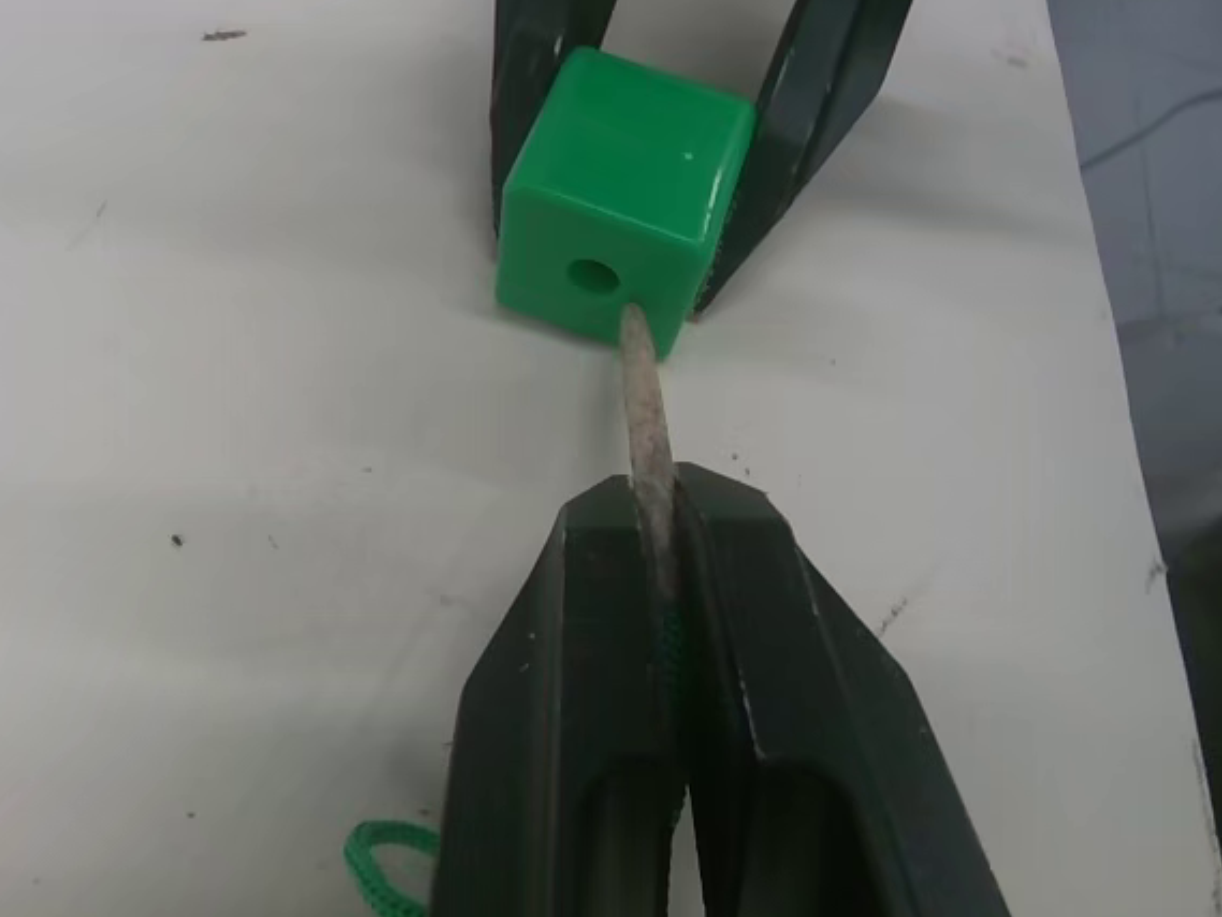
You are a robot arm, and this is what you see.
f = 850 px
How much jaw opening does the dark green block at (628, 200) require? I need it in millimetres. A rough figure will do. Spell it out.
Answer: twenty-nine millimetres
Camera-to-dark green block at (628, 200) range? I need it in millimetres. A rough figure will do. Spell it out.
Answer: one hundred thirteen millimetres
